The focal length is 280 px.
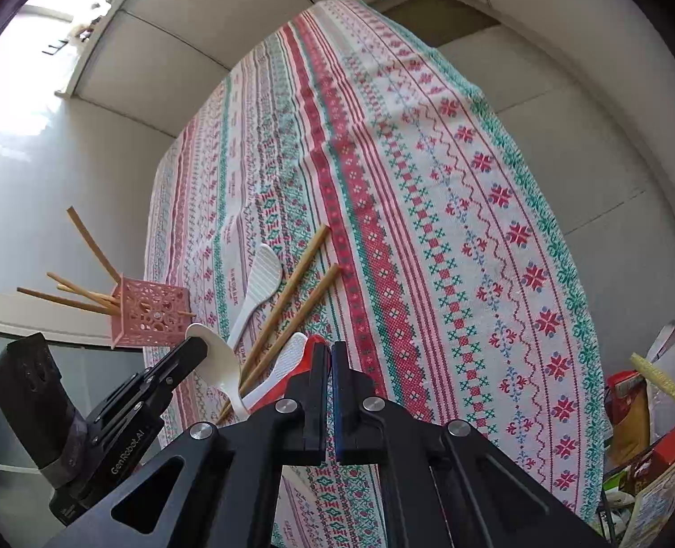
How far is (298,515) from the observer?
0.192m

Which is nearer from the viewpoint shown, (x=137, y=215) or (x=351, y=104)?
(x=351, y=104)

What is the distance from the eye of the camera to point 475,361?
0.151 meters

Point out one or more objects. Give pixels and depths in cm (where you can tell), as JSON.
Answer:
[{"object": "white spoon", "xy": [213, 350], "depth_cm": 17.9}, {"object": "red spoon", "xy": [309, 350]}]

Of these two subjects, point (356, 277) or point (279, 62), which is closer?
point (356, 277)

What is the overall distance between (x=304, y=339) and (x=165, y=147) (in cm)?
113.5

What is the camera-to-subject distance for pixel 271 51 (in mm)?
362

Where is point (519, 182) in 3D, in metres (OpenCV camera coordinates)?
(0.124, -0.063, 0.149)

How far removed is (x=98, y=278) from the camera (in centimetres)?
53.5

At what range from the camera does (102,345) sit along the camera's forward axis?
0.404 metres

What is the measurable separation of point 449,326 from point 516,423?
82 mm

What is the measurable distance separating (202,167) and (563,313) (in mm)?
496

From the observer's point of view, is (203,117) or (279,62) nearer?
(279,62)

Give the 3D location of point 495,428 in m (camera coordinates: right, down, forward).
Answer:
(0.102, 0.098, 0.134)

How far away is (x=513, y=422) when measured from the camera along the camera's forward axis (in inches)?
5.04

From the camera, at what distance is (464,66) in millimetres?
497

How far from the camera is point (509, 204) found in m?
0.151

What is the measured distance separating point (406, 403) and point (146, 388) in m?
0.168
